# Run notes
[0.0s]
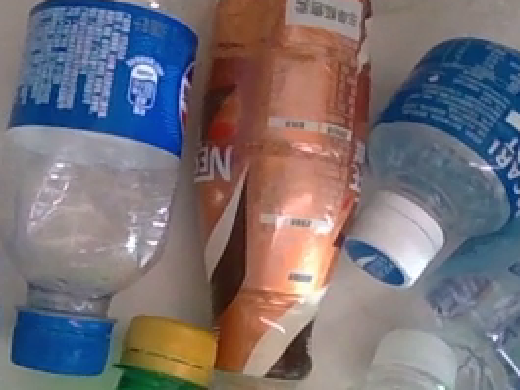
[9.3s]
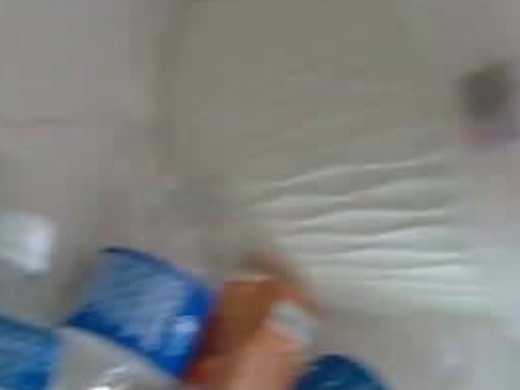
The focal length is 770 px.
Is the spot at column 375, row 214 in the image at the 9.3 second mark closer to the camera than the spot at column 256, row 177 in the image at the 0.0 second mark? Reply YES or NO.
NO.
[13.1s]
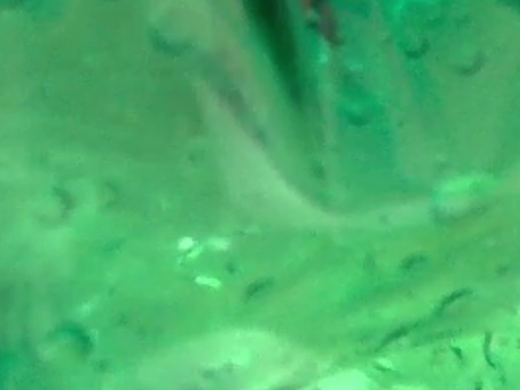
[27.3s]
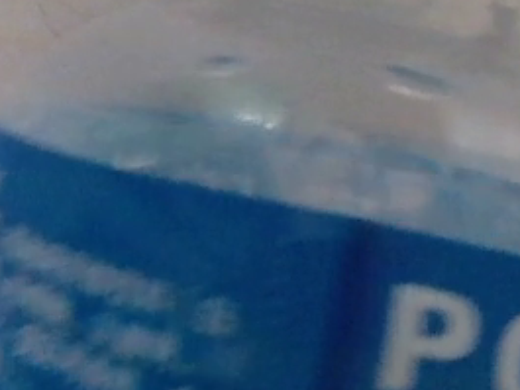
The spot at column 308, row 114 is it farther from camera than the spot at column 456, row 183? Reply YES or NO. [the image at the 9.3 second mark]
YES.
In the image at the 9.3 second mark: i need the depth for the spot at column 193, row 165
39.1 cm.
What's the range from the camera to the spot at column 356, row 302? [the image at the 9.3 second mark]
39.6 cm.
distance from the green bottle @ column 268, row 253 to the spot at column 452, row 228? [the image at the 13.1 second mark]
1.5 cm.
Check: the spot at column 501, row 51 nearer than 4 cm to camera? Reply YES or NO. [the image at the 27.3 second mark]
NO.
